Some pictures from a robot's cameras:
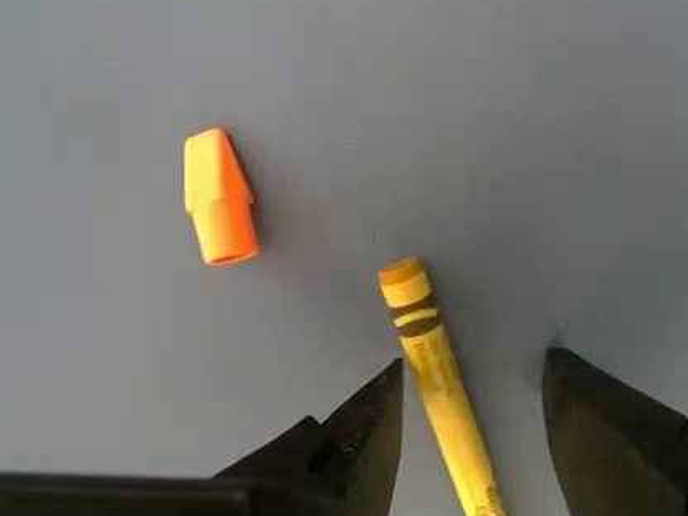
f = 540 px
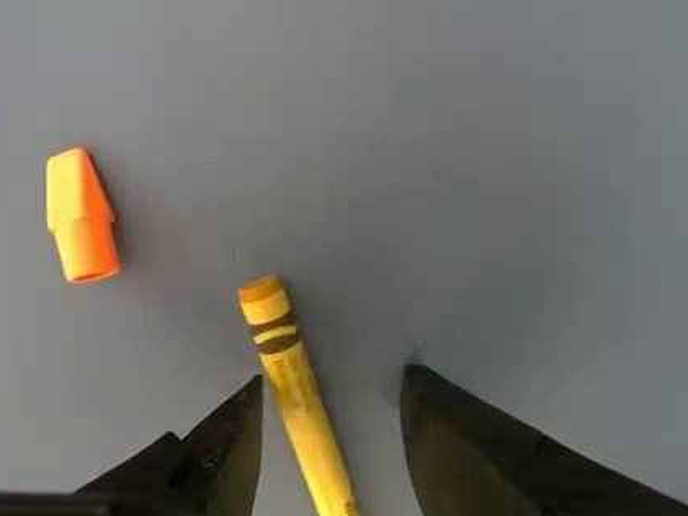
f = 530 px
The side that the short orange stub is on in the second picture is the left.
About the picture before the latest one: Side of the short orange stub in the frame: left.
